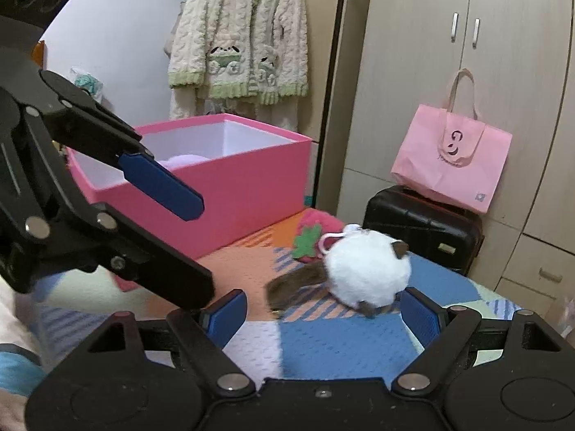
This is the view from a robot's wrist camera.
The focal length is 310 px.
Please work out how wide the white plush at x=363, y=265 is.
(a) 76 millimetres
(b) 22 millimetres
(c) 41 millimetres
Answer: (a) 76 millimetres
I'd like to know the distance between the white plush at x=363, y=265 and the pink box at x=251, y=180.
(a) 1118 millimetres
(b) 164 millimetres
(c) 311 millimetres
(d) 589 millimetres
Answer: (b) 164 millimetres
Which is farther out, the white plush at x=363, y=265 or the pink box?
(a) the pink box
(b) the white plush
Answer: (a) the pink box
